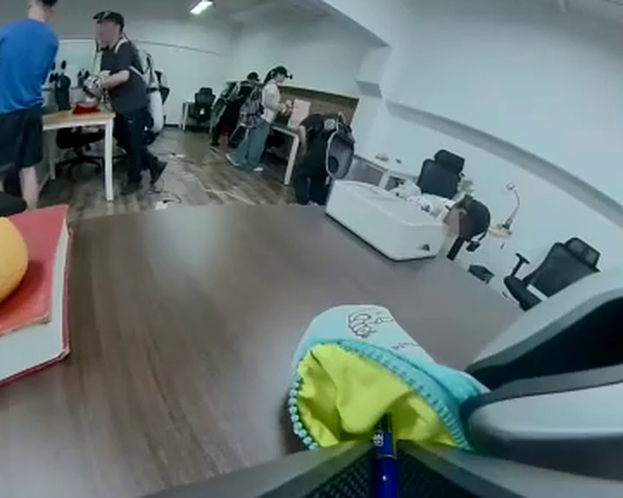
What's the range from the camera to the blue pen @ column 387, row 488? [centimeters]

7.6 centimeters

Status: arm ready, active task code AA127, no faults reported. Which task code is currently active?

The active task code is AA127.

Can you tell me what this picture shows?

A gripper holds a blue pen at the opening of a light blue zippered pouch with a yellow-green lining on a dark wooden table, while several people work at desks in the room behind.

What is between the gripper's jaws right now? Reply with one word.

Pen

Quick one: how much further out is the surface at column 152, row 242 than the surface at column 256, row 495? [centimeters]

35.2 centimeters

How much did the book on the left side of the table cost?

Can't tell from the photo.

